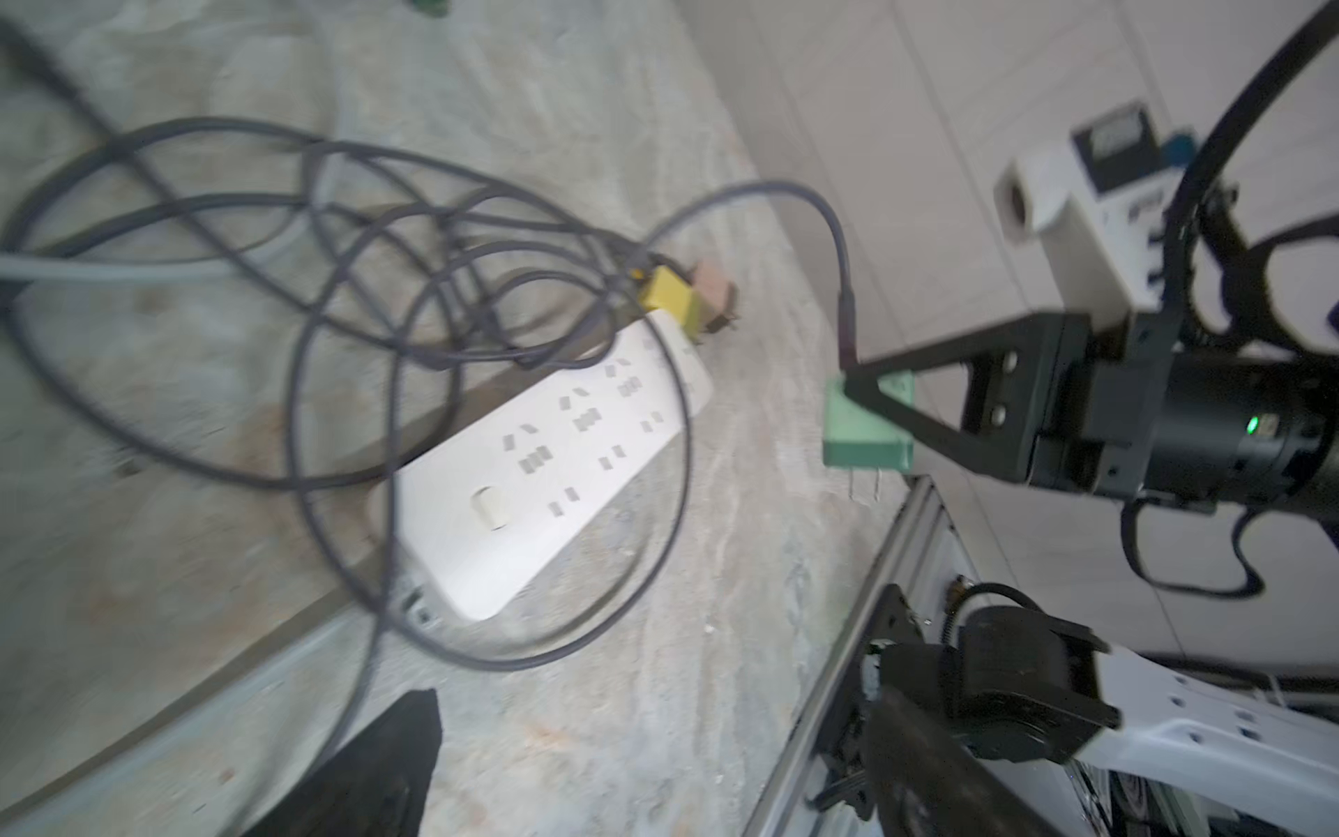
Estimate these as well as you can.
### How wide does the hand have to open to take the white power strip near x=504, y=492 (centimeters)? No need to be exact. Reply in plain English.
Approximately 7 cm.

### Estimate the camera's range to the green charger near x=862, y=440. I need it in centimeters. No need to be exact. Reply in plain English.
It's 24 cm away.

